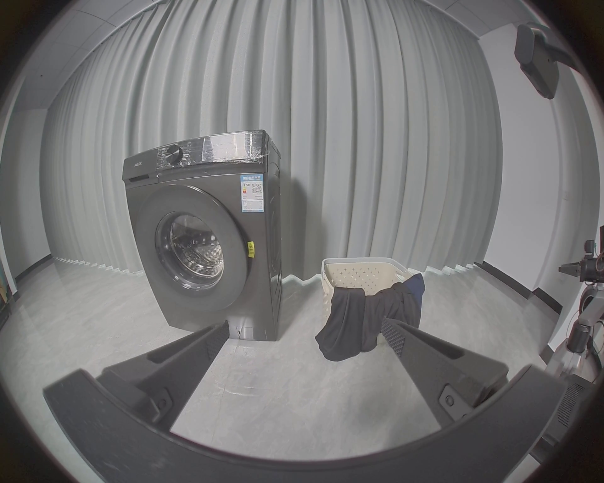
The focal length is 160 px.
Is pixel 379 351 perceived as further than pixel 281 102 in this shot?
No

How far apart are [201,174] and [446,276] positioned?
1873 mm

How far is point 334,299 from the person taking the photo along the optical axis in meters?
0.511

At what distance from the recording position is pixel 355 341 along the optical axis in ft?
1.719

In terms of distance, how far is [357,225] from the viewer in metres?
1.090

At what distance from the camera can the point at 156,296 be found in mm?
589

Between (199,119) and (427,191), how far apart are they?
67.58 inches

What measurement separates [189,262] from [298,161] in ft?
2.641

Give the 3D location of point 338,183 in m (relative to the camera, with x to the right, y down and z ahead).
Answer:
(0.228, -0.363, 0.978)

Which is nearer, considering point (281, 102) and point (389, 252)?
point (281, 102)

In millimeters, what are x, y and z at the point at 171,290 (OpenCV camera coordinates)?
(-544, 206, 557)

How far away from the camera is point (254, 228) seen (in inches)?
19.22

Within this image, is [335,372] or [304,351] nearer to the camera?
[335,372]

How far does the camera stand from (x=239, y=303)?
0.587 metres

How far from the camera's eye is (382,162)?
0.968 m

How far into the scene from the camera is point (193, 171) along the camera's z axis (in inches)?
16.46

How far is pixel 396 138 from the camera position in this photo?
0.875 meters

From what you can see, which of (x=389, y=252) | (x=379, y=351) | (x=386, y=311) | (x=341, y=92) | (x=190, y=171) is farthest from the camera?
(x=389, y=252)

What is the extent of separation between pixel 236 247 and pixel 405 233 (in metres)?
1.179

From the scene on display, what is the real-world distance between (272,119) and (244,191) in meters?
0.653

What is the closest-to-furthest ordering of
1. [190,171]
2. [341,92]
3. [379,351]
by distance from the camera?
1. [190,171]
2. [379,351]
3. [341,92]

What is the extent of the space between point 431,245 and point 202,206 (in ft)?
5.033

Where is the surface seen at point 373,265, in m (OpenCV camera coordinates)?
(0.356, 0.121, 0.770)
